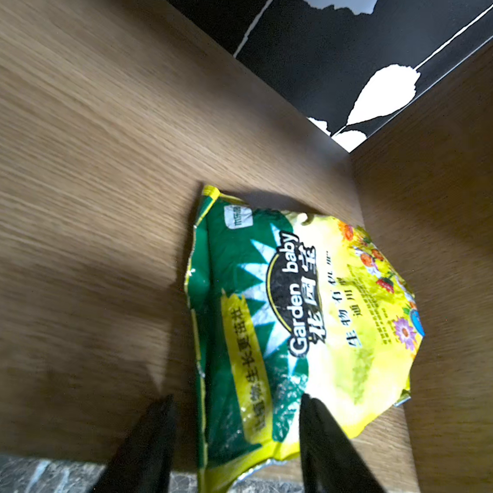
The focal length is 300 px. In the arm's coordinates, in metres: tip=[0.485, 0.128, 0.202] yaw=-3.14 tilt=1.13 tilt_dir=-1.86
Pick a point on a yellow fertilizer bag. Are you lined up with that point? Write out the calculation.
Yellow fertilizer bag: at (303, 305)
Spot straight below the gripper: (235, 405)
Gap right in the picture ≈ 0.023 m
Gap up in the picture ≈ 0.033 m
Picture right, in the arm's axes = (cos(yaw), sin(yaw)) = (cos(-3.14), sin(-3.14)) = (-1.000, -0.002)
Picture up, in the arm's axes = (-sin(yaw), cos(yaw)) = (0.002, -1.000)
Move = gap right * picture right + gap up * picture up = 0.023 * (-1.000, -0.002) + 0.033 * (0.002, -1.000) = (-0.023, -0.033) m
Target = tip + move = (0.485, 0.128) + (-0.023, -0.033) = (0.462, 0.095) m
Length of the move = sqrt((-0.023)^2 + (-0.033)^2) = 0.040 m
Lined up (within 0.02 m)? 0.040 >= 0.02, so no
